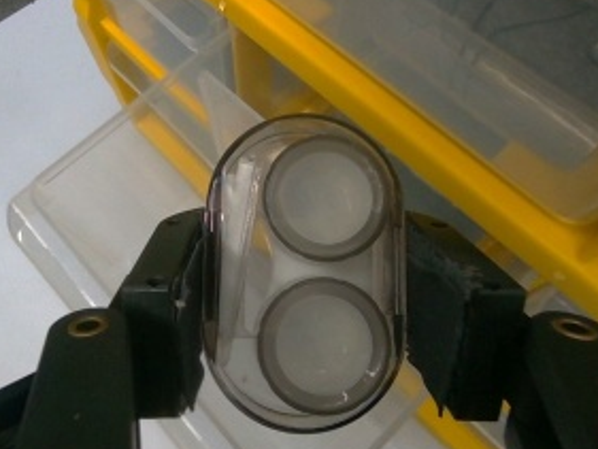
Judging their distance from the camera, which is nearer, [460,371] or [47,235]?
[460,371]

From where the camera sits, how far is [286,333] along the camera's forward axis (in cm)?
8.2

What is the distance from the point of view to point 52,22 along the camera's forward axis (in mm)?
406

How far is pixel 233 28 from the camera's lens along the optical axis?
0.152 metres

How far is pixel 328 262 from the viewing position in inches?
3.29

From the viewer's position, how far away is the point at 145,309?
0.069 meters

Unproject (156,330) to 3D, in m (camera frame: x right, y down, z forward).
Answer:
(-0.022, 0.016, 0.070)

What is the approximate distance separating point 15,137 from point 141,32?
199 millimetres

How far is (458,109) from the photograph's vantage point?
0.115m

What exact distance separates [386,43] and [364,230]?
2.32 inches

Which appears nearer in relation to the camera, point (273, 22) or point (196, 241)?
point (196, 241)

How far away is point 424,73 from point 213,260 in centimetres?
7.0

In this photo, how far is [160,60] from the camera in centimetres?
23.6

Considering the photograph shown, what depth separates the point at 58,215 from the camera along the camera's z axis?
5.25 inches

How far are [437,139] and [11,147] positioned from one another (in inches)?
14.08

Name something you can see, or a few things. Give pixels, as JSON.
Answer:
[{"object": "clear case", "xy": [303, 273]}, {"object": "pulled-out drawer", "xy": [122, 196]}]

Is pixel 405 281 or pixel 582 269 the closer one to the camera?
pixel 405 281

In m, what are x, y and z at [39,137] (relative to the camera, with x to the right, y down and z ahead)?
(-0.213, -0.072, 0.360)
